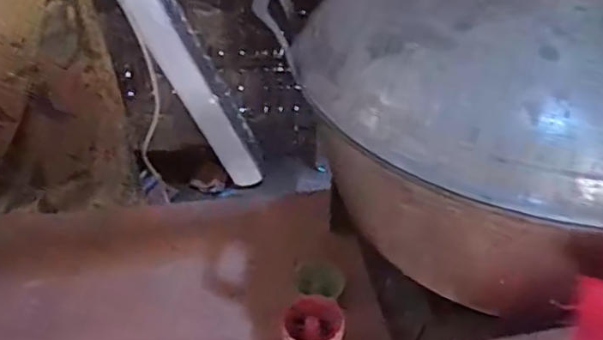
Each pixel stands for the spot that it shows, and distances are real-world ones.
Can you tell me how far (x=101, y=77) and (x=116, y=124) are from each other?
8.2cm

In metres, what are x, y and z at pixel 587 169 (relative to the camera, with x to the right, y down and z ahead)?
(0.179, 0.000, 0.353)

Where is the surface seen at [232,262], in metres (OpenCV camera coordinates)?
(-0.088, 0.118, 0.751)

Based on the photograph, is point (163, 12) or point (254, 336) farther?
point (163, 12)

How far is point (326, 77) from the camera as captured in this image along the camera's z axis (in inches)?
18.07

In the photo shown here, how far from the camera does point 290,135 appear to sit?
3.370 ft

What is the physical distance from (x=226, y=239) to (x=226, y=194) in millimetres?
191

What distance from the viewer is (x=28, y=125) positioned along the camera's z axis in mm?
812

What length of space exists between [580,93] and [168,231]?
0.569 metres

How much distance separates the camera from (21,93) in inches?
30.15

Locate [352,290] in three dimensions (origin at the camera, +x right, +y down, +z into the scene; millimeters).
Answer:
(62, 145, 701)

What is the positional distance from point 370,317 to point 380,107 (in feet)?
1.154

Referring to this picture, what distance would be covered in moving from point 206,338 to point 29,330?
190 mm

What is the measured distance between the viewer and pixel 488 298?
0.460 metres

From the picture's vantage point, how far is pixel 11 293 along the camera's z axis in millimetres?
687

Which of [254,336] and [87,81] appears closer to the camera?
[254,336]

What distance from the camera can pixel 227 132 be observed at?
37.00 inches

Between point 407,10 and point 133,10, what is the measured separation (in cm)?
42.3

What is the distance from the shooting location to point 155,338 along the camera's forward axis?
64.0 centimetres

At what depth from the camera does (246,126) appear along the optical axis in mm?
999
